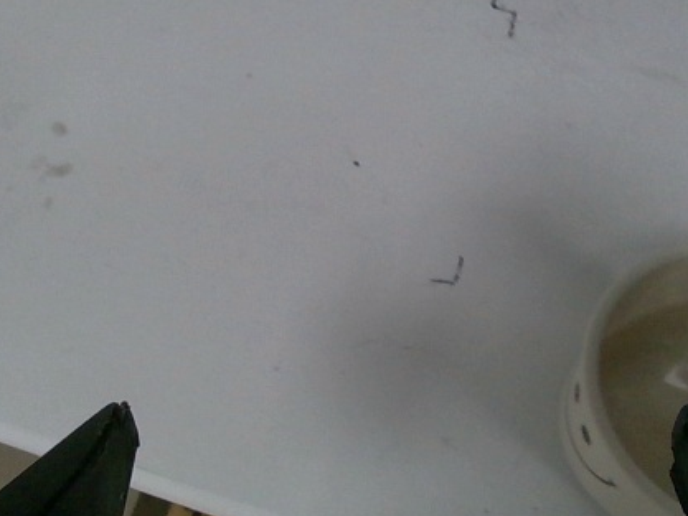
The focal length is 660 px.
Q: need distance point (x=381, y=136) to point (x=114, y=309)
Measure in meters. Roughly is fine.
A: Close to 0.17 m.
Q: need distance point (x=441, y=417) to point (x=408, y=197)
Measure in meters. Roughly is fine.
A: Close to 0.11 m.
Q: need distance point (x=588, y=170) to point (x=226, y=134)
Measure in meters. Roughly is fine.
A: Close to 0.19 m.
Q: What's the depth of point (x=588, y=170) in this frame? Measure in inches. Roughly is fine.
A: Point (x=588, y=170) sits about 13 in away.
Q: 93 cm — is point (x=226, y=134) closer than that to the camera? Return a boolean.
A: True
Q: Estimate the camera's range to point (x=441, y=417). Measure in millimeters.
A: Around 285 mm.
